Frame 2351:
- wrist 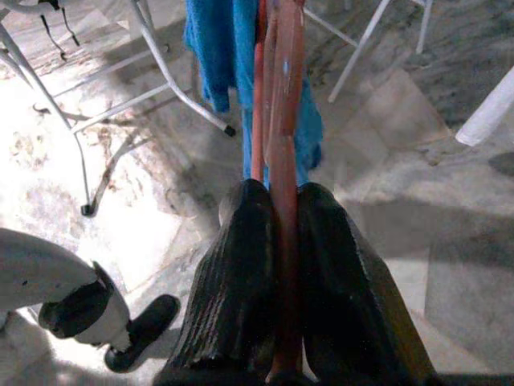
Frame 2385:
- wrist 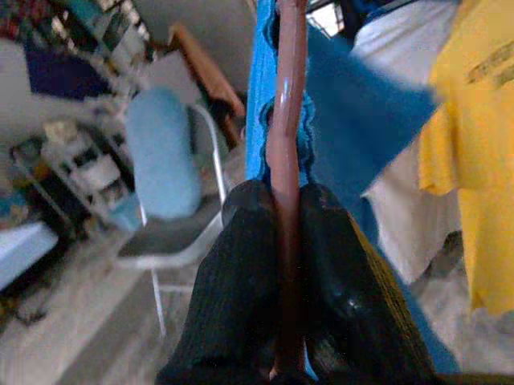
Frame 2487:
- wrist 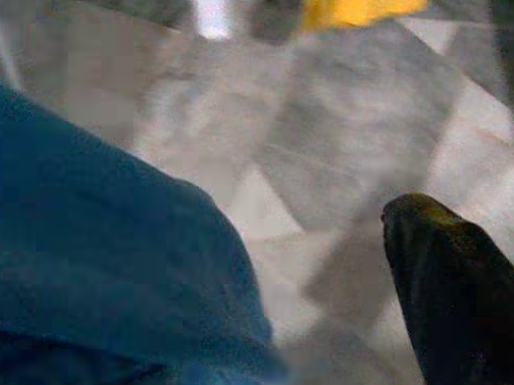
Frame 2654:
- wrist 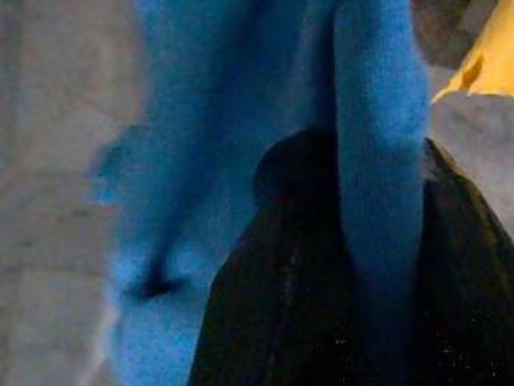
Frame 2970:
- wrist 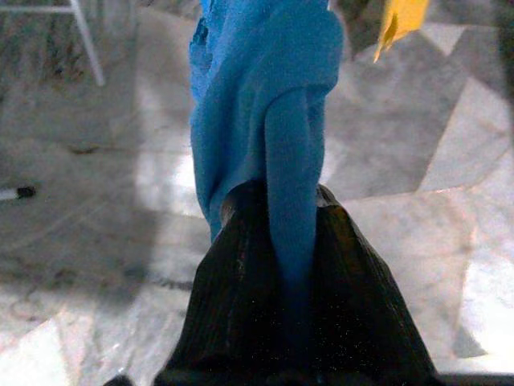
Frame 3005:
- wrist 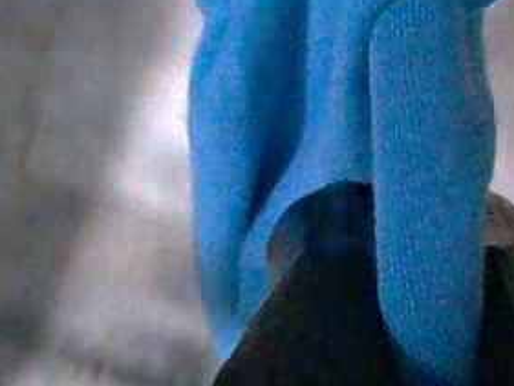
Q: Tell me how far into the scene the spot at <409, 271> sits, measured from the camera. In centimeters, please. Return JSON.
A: {"estimate_cm": 6.3}
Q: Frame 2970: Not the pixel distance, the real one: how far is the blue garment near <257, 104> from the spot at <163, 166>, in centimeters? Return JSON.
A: {"estimate_cm": 76.5}
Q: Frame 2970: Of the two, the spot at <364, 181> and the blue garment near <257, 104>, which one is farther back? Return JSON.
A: {"estimate": "spot at <364, 181>"}
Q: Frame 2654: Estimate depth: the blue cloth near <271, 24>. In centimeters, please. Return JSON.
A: {"estimate_cm": 10.0}
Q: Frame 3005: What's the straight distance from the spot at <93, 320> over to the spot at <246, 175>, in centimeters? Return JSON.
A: {"estimate_cm": 62.0}
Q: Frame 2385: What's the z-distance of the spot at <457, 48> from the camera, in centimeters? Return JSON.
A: {"estimate_cm": 49.6}
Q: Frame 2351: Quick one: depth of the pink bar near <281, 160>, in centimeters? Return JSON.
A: {"estimate_cm": 8.4}
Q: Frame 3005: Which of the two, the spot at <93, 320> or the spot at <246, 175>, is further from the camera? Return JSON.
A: {"estimate": "spot at <93, 320>"}
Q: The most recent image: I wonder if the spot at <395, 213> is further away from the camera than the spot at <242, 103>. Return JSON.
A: {"estimate": false}
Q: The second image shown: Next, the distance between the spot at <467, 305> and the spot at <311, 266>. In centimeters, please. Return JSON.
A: {"estimate_cm": 102.5}
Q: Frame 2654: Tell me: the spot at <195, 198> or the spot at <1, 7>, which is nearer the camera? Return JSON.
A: {"estimate": "spot at <195, 198>"}
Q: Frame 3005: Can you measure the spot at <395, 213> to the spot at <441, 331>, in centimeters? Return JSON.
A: {"estimate_cm": 1.1}
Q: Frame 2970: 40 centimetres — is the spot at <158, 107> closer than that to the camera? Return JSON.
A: {"estimate": false}
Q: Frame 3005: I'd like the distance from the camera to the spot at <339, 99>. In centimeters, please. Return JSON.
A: {"estimate_cm": 7.9}
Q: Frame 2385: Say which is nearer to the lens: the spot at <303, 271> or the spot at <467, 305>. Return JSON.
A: {"estimate": "spot at <303, 271>"}
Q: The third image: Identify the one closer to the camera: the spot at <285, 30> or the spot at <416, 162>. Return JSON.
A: {"estimate": "spot at <416, 162>"}
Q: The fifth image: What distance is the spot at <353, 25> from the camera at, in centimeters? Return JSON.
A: {"estimate_cm": 86.7}
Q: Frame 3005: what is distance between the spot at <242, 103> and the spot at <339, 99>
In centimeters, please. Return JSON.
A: {"estimate_cm": 2.5}
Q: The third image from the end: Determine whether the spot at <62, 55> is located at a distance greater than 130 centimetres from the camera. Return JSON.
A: {"estimate": false}
